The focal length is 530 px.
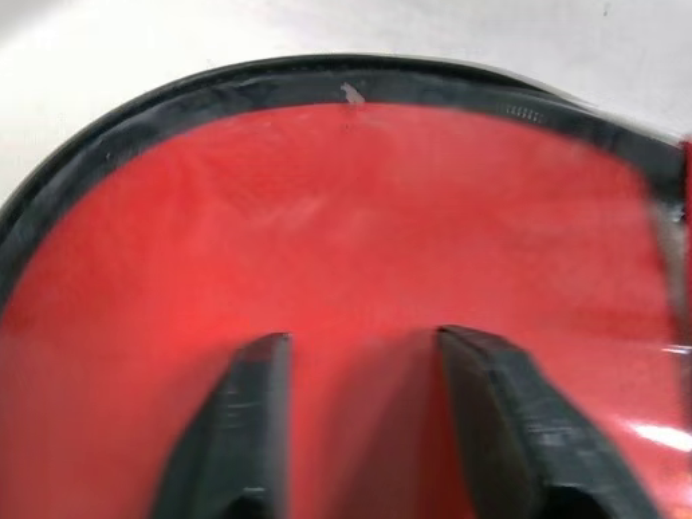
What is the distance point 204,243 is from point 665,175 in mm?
103

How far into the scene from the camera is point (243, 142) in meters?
0.120

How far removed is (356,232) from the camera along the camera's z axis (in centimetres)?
11.4

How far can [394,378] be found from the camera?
0.098 meters

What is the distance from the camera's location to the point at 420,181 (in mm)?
121

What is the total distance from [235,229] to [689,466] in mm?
95

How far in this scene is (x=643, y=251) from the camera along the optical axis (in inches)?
4.52

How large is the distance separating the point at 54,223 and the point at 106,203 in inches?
0.44

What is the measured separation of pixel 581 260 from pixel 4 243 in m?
0.116

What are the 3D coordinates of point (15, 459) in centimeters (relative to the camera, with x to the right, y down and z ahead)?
(-5.3, 3.2, 7.9)

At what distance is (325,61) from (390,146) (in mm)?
27

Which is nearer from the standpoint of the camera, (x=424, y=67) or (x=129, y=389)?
(x=129, y=389)

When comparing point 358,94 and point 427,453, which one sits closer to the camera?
point 427,453

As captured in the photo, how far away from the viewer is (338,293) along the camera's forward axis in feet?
0.351

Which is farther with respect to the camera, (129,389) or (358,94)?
(358,94)

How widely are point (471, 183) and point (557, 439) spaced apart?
71 millimetres

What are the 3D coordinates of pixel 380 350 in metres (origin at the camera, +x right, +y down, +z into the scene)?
(0.006, 0.017, 0.101)

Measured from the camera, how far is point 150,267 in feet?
0.341

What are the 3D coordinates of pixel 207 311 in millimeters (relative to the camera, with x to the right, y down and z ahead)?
(-27, 10, 101)

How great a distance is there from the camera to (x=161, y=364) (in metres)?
0.093

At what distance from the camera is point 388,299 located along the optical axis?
0.107m
